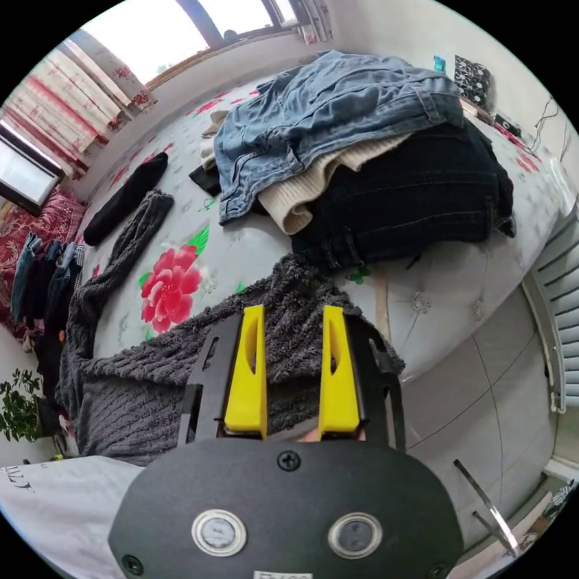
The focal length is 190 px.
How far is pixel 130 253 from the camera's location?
0.415m

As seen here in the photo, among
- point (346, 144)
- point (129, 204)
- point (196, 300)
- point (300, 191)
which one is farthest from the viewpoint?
point (129, 204)

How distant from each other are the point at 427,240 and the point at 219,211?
15.63 inches

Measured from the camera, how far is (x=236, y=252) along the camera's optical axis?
343mm

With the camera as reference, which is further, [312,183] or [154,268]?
[154,268]

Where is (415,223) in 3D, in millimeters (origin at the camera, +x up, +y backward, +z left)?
(77, -188, -142)

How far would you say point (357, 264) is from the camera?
0.833 ft

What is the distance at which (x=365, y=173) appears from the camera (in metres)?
0.186

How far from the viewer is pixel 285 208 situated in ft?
0.788

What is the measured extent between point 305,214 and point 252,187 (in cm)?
10.4

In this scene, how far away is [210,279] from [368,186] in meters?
0.290

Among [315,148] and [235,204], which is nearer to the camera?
[315,148]

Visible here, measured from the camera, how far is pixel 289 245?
31.8 centimetres

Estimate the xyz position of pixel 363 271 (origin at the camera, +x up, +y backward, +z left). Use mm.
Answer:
(28, -273, -109)

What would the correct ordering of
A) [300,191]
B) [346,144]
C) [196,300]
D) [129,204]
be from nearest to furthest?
[346,144] → [300,191] → [196,300] → [129,204]

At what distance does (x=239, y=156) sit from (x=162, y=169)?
0.505m

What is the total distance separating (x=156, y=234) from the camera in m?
0.452

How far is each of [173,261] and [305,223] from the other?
30.7 cm

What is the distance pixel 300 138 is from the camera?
214 millimetres

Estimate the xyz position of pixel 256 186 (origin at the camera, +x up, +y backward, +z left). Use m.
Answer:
(0.158, -0.273, 0.049)

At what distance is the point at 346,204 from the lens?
0.728ft

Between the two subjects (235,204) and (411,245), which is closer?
(411,245)

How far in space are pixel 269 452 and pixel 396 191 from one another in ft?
0.788
